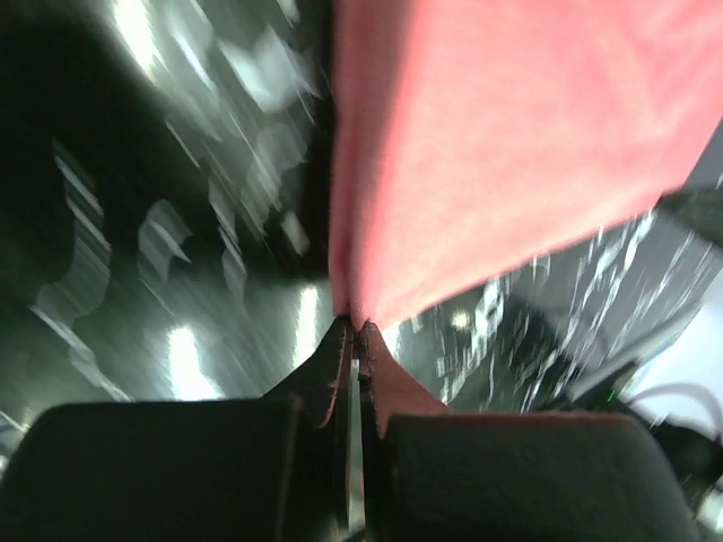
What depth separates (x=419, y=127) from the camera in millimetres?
135

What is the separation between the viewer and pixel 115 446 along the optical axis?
32mm

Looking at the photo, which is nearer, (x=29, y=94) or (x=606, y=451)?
(x=606, y=451)

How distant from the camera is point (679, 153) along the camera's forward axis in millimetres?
258

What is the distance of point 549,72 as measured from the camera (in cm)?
15.6

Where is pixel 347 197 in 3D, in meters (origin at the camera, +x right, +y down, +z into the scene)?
(-0.005, -0.024, 0.137)

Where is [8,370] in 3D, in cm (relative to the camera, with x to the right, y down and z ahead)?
(-8.7, 2.4, 10.7)

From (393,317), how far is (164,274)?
0.307 feet

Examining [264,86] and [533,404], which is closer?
[264,86]

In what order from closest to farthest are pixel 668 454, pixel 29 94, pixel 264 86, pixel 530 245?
1. pixel 29 94
2. pixel 264 86
3. pixel 530 245
4. pixel 668 454

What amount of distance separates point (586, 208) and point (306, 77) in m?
0.183

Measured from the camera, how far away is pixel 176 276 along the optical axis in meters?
0.120

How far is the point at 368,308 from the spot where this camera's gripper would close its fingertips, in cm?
1.7

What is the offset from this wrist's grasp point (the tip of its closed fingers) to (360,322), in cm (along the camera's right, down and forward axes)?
(0.1, -0.3, 0.4)

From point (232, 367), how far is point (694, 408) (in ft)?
2.939

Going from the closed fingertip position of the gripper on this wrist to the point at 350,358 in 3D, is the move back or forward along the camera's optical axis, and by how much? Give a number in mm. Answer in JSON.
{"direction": "back", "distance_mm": 40}

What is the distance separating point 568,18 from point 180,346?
165 millimetres

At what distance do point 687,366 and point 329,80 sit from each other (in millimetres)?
885

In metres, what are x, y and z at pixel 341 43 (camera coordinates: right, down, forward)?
(-0.005, -0.058, 0.109)

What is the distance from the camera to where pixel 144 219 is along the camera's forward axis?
0.106 m

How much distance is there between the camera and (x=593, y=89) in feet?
0.580

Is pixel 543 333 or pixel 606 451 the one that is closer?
pixel 606 451

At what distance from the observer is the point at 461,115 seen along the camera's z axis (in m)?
0.143

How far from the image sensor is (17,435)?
11.8 cm

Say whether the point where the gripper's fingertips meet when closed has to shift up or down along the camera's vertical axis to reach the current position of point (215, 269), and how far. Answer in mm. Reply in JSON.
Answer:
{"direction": "up", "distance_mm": 21}

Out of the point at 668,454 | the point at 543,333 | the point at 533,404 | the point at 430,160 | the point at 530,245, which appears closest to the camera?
the point at 430,160

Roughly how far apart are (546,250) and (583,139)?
0.067 meters
